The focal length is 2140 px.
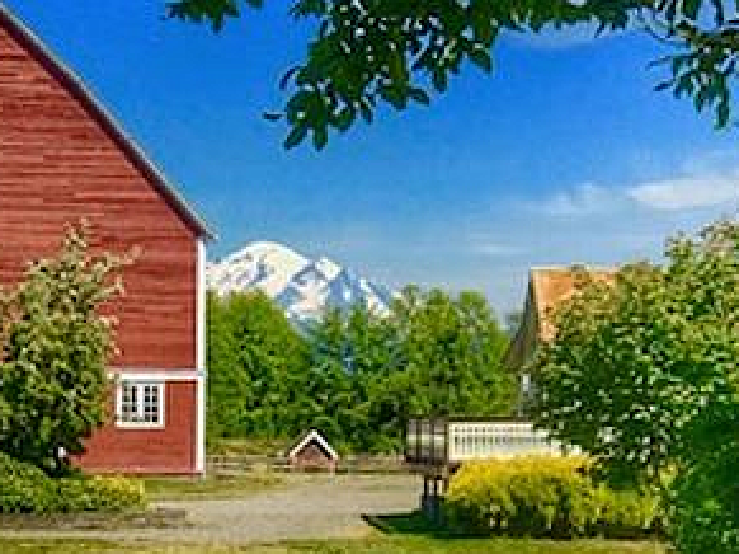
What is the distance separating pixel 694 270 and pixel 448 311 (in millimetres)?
53104

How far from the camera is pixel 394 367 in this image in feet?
231

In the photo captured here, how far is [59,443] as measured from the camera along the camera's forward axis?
113ft

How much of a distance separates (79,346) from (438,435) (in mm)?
7378

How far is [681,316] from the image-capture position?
16719 millimetres

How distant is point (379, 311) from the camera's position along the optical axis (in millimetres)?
74852

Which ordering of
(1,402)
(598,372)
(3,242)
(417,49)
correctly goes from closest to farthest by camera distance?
(417,49), (598,372), (1,402), (3,242)

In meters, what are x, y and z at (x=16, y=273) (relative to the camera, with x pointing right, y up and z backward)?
(-8.64, 0.09, -51.90)

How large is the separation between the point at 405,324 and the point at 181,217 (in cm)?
1860

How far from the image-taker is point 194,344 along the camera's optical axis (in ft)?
176

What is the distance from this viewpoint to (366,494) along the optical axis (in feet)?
160

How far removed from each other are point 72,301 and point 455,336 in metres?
34.6

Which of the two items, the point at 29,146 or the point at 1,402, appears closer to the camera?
the point at 1,402

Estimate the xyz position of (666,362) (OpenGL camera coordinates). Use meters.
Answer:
(2.36, -0.68, -17.21)

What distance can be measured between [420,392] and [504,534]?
34.1m

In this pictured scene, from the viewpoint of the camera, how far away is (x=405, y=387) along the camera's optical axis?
6891 cm

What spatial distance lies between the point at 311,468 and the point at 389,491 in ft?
41.6

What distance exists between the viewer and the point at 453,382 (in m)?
68.8

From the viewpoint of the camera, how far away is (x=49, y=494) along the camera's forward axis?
3325 centimetres

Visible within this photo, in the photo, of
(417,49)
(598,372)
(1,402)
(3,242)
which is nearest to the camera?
(417,49)

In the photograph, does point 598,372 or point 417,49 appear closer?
point 417,49

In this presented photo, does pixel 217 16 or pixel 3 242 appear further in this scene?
pixel 3 242

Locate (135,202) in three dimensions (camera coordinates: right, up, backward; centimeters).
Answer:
(-584, 187, -5320)
